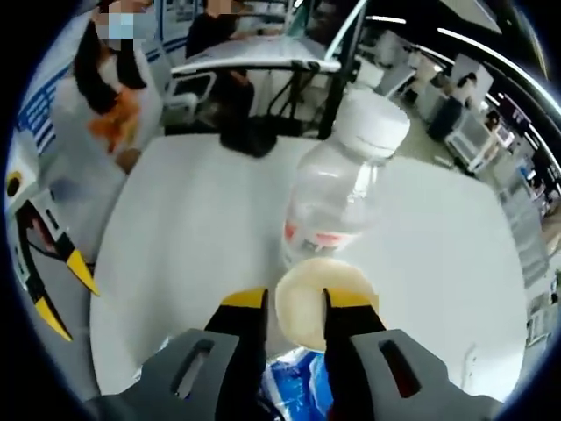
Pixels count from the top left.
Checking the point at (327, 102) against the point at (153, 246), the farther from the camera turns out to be the point at (327, 102).
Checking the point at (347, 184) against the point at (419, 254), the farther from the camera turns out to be the point at (419, 254).
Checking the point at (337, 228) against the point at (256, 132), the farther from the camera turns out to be the point at (256, 132).
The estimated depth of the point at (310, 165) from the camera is 10.1 centimetres.
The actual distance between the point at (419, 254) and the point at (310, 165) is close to 23.6 centimetres.
